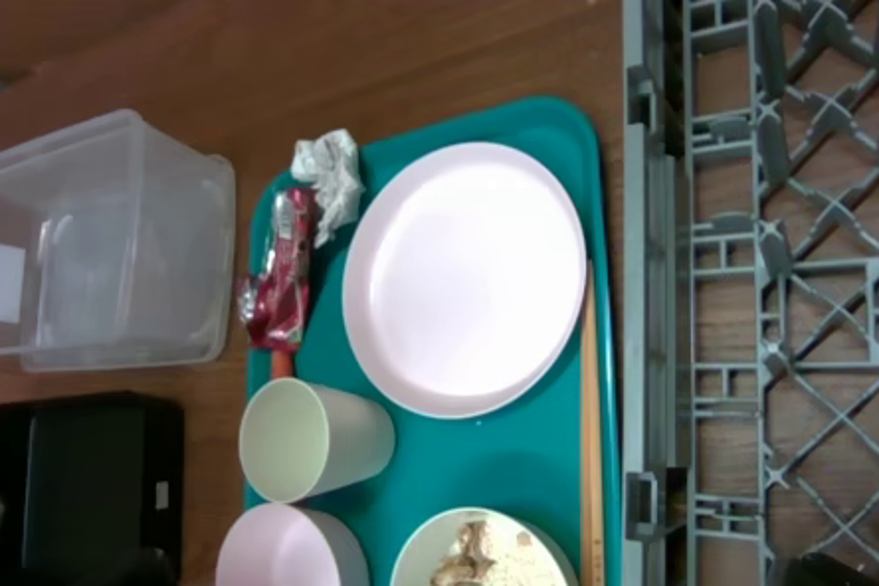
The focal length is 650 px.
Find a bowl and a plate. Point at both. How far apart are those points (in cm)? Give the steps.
Bowl: at (293, 581), depth ≈ 49.5 cm
Plate: at (466, 268), depth ≈ 45.1 cm
Offset in the image plane ≈ 27.1 cm
Depth offset = 49.5 - 45.1 = 4.4 cm
Total distance = √(offset in the image plane² + depth offset²) = √(27.1² + 4.4²) = 27.5 cm
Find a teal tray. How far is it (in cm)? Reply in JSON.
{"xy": [495, 462], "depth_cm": 42.7}
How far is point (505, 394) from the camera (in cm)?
41.5
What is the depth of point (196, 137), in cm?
62.6
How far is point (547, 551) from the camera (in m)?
0.35
